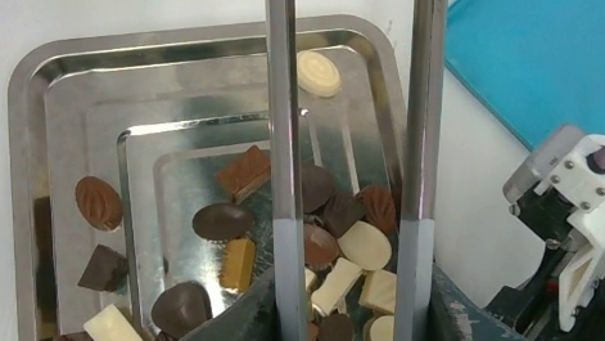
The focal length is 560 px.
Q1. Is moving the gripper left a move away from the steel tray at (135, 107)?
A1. No.

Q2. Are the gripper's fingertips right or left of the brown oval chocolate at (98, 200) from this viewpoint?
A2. right

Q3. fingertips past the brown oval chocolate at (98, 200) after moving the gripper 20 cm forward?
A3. Yes.

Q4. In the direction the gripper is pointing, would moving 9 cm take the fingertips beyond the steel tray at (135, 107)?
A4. No.

